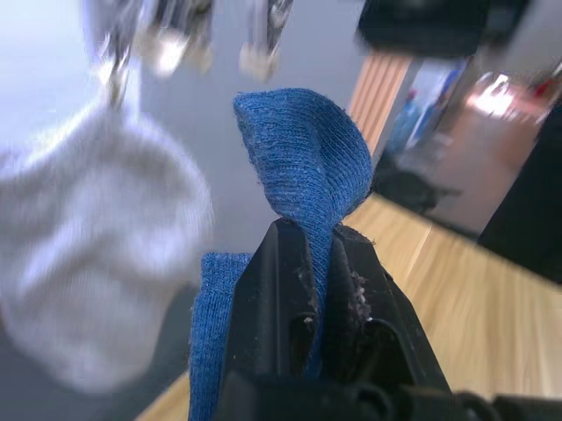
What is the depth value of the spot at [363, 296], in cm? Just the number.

7

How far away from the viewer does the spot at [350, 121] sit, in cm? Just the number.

11

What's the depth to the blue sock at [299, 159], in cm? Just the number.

9

